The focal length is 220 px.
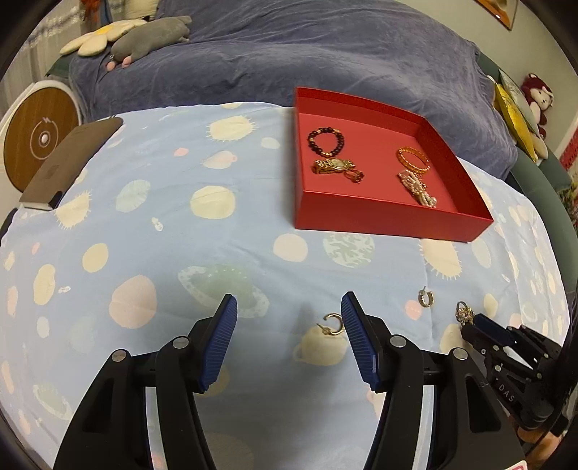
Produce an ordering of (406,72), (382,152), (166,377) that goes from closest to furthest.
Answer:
(166,377) → (382,152) → (406,72)

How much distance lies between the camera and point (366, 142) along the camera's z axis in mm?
304

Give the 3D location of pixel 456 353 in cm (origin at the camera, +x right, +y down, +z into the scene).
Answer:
(6.3, 4.2, 6.0)

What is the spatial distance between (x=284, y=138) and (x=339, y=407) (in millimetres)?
301

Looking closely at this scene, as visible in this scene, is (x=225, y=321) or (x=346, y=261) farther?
(x=346, y=261)

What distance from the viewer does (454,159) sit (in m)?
0.250

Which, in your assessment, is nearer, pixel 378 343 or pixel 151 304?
pixel 378 343

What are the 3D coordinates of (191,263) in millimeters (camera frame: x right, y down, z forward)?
(-82, 16, 171)

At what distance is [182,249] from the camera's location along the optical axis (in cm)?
17.6

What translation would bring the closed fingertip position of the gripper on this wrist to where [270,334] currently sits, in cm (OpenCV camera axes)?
(-1.5, 3.1, 2.2)

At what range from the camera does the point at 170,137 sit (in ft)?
0.847

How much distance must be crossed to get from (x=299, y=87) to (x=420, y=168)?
224 mm

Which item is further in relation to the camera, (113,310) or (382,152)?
(382,152)

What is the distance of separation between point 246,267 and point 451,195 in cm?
30.2

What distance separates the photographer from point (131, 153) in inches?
9.24

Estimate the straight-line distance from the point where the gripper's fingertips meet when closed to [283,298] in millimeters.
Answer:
39

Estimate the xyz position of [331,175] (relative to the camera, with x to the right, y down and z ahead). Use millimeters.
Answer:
(47, -79, 251)

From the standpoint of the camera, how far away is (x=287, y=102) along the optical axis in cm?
66.0

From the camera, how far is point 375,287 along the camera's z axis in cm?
18.3

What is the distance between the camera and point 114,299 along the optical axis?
0.142m

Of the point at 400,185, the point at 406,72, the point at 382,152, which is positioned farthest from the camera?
the point at 406,72

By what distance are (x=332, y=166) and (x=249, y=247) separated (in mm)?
139

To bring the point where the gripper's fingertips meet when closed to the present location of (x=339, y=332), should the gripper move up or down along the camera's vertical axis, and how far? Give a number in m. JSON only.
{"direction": "down", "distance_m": 0.033}

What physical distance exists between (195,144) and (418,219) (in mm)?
275

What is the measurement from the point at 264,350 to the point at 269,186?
0.516 ft

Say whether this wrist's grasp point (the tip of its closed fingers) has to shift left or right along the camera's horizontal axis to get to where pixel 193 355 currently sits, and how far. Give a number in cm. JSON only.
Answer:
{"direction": "left", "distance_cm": 3.5}

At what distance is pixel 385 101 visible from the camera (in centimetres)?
62.5
